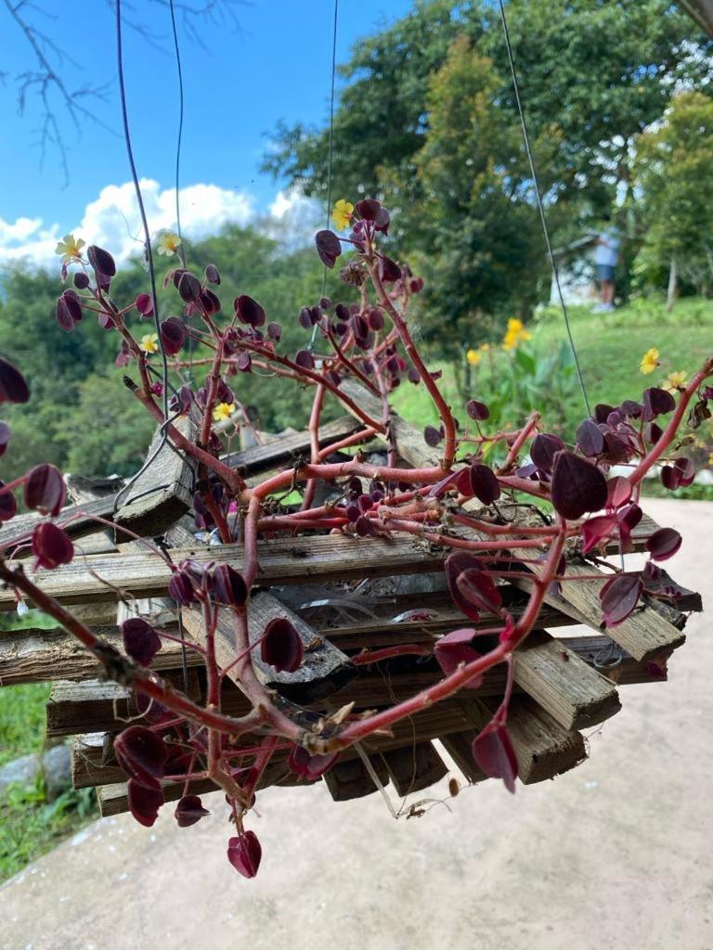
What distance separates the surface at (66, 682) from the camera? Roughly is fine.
22 in.
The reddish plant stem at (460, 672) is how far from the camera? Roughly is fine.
14 in.
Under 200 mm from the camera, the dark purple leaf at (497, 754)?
No.
